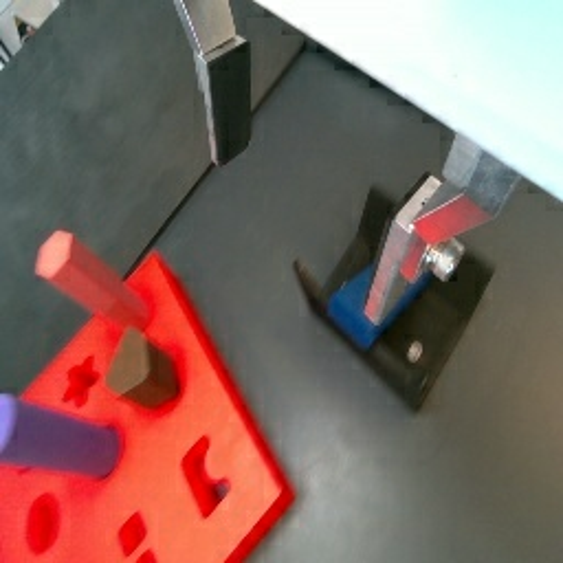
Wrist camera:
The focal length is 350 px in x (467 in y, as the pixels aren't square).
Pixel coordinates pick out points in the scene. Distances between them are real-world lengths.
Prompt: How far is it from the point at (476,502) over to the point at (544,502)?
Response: Around 4.4 cm.

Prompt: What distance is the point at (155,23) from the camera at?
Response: Around 41.2 cm.

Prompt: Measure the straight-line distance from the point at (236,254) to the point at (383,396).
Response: Around 19.8 cm.

